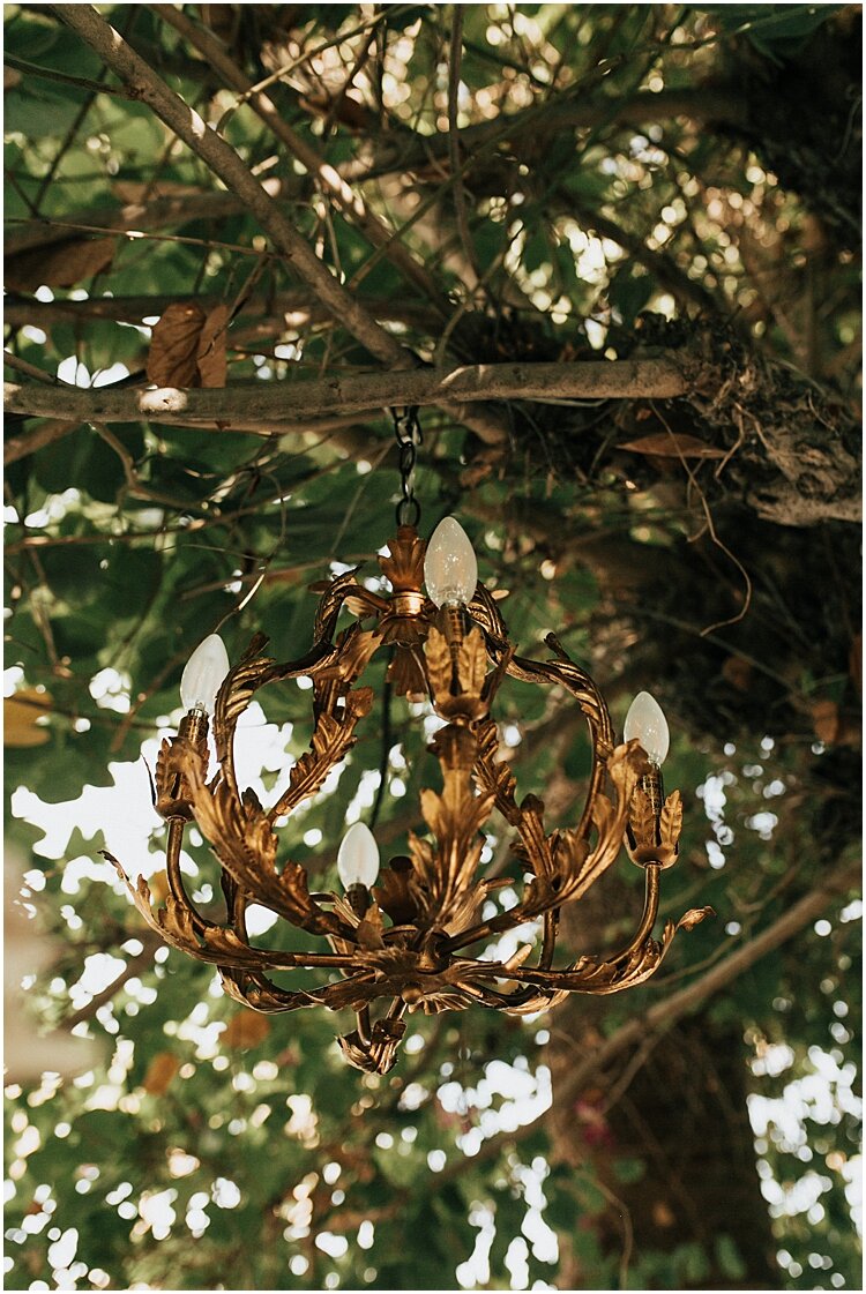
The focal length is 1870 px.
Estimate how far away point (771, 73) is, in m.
2.10
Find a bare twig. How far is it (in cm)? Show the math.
Pixel: (456, 139)
Edges: (453, 7), (477, 281)
Apparent size = sqrt((477 - 453)^2 + (281 - 7)^2) = 275 px
Real size: about 21.9 cm
Distance = focal length * real size / apparent size = 1870 * 21.9 / 275 = 148.9 cm
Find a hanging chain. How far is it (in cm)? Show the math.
Pixel: (408, 462)
Edges: (407, 405), (409, 524)
Apparent size = sqrt((409 - 407)^2 + (524 - 405)^2) = 119 px
Real size: about 9.7 cm
Distance = focal length * real size / apparent size = 1870 * 9.7 / 119 = 152.4 cm
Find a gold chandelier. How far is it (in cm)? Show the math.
Pixel: (439, 870)
Edges: (263, 638), (558, 1001)
Apparent size = sqrt((558 - 263)^2 + (1001 - 638)^2) = 468 px
Real size: about 31.4 cm
Distance = focal length * real size / apparent size = 1870 * 31.4 / 468 = 125.5 cm
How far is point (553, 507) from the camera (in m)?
2.05
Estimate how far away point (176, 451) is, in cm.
184.2
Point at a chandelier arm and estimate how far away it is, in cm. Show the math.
Pixel: (214, 934)
Edges: (99, 852), (351, 969)
Apparent size = sqrt((351 - 99)^2 + (969 - 852)^2) = 278 px
Real size: about 18.5 cm
Distance = focal length * real size / apparent size = 1870 * 18.5 / 278 = 124.4 cm
